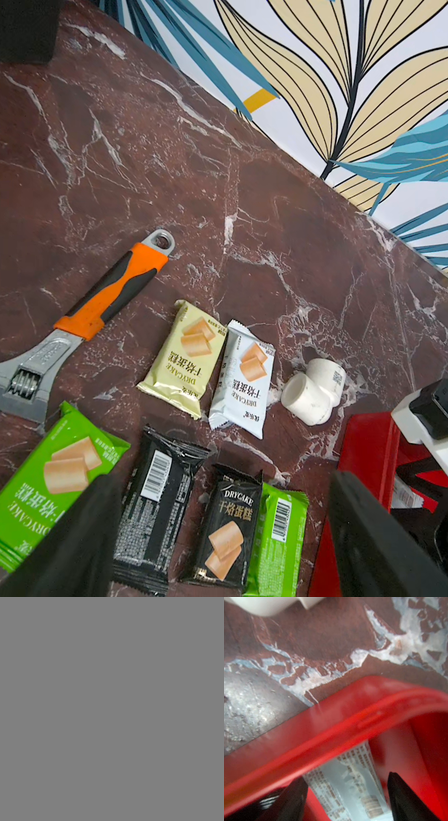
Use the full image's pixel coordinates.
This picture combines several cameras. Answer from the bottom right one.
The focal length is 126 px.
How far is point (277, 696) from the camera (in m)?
0.086
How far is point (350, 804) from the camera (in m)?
0.092
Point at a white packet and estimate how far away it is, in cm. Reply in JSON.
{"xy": [355, 781], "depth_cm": 8.7}
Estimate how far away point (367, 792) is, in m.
0.090
